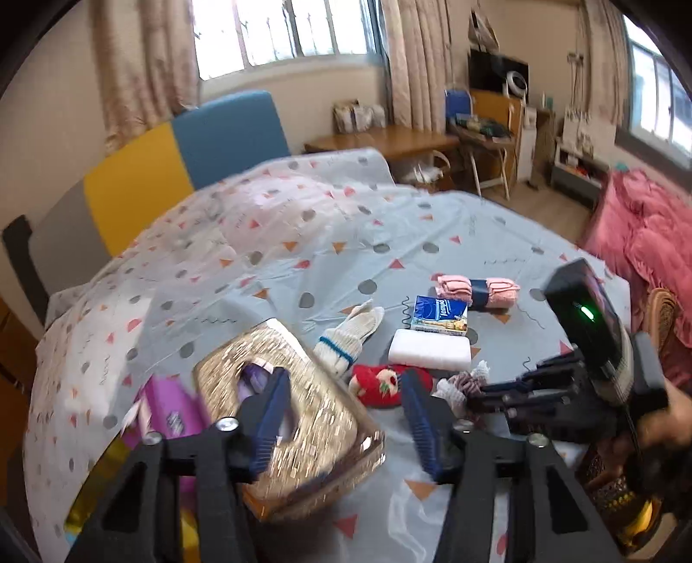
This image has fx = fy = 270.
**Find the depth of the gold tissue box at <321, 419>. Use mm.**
Seen from the camera, the gold tissue box at <321, 419> lies at a depth of 187 millimeters.

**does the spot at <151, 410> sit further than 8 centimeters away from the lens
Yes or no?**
yes

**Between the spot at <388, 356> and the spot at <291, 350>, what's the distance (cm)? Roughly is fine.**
The real-world distance between the spot at <388, 356> and the spot at <291, 350> is approximately 12 centimeters.

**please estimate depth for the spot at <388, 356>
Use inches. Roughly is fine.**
The camera sees the spot at <388, 356> at a depth of 12 inches.

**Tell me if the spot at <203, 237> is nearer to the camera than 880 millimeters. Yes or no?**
yes

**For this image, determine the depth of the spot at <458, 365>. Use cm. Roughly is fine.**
The spot at <458, 365> appears at a camera distance of 28 centimeters.

